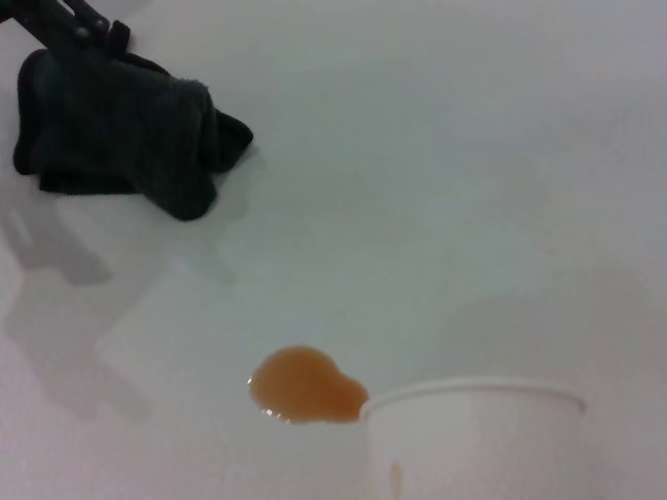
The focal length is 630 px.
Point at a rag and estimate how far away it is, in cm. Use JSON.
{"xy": [116, 136], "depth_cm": 28.3}
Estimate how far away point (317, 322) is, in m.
0.268
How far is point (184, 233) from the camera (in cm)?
29.0
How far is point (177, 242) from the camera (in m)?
0.287
